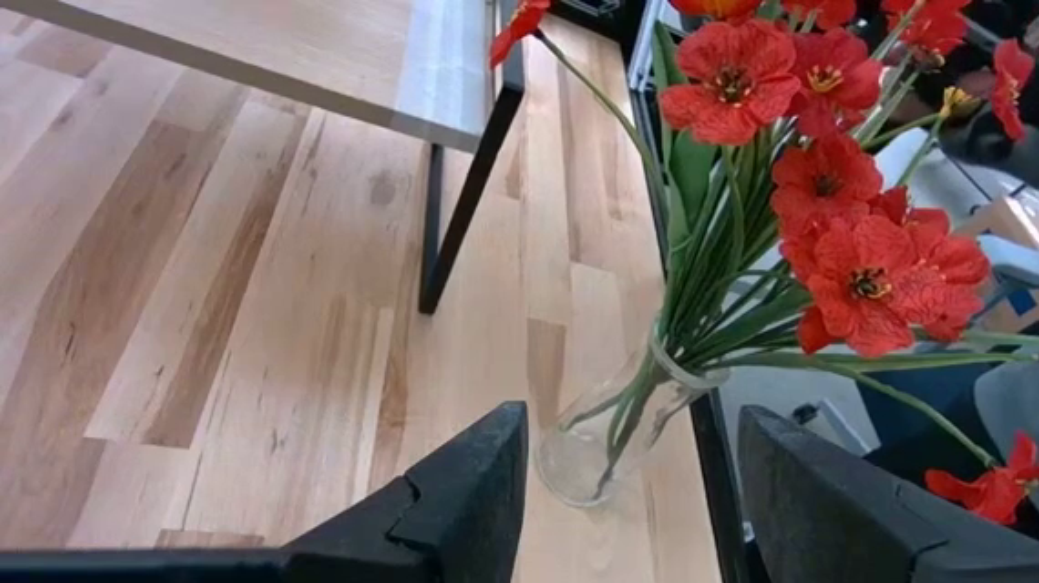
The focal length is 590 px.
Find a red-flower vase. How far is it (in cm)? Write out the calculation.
Pixel: (596, 445)
Edges: (594, 386), (654, 446)
Span in the image = √((654 - 594)² + (446 - 386)²) = 85 px
Actual span ≈ 4.8 cm
Depth = focal length · actual span / span in the image = 590 · 4.8 / 85 = 33.3 cm
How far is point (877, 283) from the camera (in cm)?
15.6
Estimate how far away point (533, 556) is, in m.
0.34
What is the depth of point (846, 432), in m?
1.79
